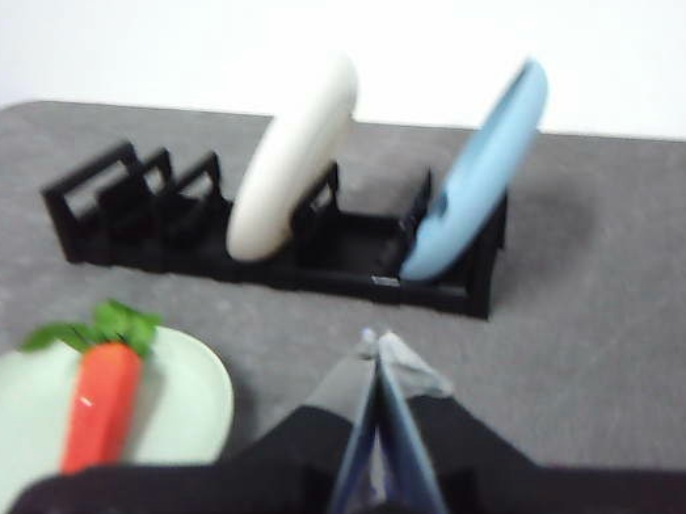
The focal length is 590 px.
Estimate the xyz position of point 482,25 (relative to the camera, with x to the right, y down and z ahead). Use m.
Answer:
(0.172, -0.288, 0.718)

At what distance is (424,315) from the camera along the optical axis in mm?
469

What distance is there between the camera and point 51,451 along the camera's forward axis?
0.385m

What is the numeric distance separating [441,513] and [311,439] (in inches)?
0.87

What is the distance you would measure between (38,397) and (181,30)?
23.91 inches

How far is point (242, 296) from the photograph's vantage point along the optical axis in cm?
50.9

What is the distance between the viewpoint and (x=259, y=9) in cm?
80.5

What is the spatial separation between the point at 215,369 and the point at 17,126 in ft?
2.315

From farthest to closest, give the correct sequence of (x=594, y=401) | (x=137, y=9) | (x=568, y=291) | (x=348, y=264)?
1. (x=137, y=9)
2. (x=348, y=264)
3. (x=568, y=291)
4. (x=594, y=401)

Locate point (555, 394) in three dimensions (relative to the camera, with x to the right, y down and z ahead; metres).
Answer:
(0.141, 0.091, 0.389)

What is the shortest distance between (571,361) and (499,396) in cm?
6.4

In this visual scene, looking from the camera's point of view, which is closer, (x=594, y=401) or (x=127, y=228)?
(x=594, y=401)

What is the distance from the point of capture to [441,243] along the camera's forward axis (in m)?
0.412

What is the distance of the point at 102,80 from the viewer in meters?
0.955

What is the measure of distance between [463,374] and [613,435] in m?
0.101

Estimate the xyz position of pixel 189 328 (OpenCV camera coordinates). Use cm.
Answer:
(-12.1, 5.7, 48.1)

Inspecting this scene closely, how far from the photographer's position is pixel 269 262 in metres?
0.509

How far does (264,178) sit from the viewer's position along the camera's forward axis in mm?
419

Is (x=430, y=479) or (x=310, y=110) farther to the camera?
(x=310, y=110)

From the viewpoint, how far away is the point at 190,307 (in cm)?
50.3

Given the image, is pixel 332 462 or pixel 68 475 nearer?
pixel 68 475

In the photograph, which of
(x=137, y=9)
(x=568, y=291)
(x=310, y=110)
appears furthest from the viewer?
(x=137, y=9)

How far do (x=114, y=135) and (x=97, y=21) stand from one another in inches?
7.45
